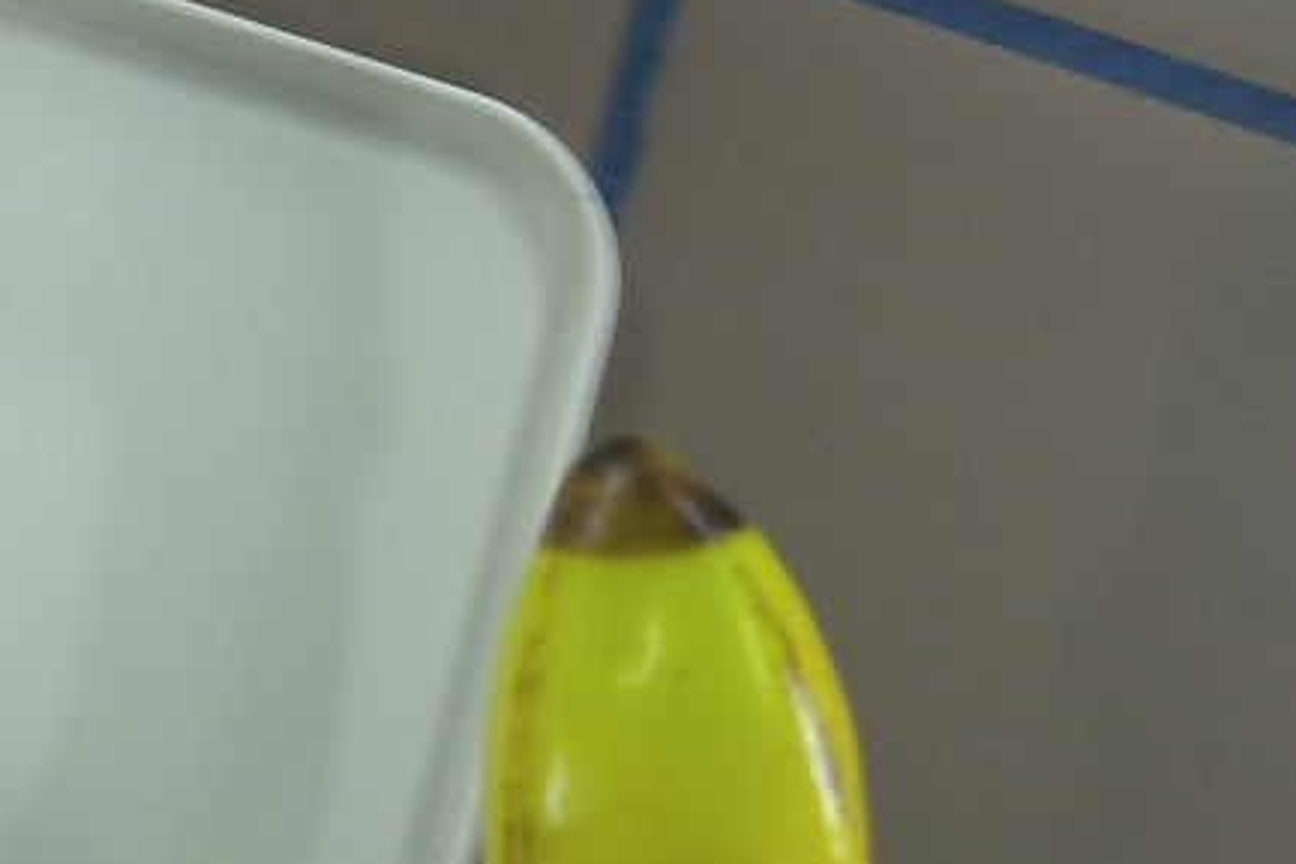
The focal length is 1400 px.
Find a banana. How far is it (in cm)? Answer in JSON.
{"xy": [673, 790], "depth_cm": 12.5}
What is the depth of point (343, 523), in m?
0.267
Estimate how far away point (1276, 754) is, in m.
0.283
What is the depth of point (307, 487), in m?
0.267
